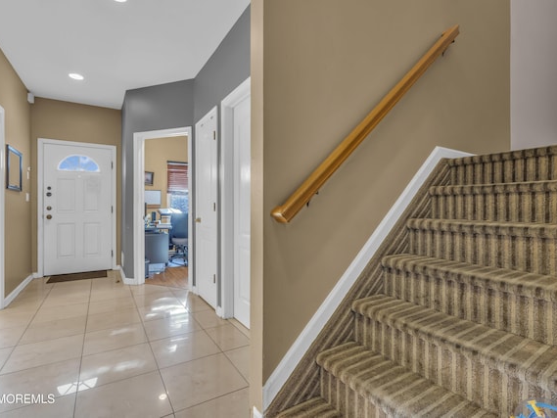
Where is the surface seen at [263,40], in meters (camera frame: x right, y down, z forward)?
(-0.07, -0.74, 1.31)

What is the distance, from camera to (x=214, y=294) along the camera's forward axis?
10.0ft

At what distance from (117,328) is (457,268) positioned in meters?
2.62

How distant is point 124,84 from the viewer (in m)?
3.90

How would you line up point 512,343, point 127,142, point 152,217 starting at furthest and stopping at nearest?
point 152,217, point 127,142, point 512,343

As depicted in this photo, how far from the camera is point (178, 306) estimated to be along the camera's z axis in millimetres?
3160

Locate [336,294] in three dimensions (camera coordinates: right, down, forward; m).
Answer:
(0.28, 0.42, 1.49)

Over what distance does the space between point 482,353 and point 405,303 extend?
46cm

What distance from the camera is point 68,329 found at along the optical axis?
2.54 m

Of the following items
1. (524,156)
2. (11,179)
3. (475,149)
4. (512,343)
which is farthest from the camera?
(11,179)

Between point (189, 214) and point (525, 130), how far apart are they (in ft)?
11.1

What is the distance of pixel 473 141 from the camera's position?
2208mm

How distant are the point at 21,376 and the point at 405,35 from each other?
3.16 meters

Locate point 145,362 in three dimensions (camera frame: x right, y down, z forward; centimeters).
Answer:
(-90, 104, 201)

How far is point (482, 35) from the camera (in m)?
2.26

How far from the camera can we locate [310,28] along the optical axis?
145 cm

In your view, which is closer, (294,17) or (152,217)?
(294,17)

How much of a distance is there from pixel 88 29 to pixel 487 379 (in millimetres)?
3684

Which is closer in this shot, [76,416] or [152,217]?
[76,416]

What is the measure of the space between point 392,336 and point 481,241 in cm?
61

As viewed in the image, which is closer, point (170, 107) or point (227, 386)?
point (227, 386)

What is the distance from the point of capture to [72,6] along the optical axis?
2.38 m

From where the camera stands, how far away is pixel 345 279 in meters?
1.52
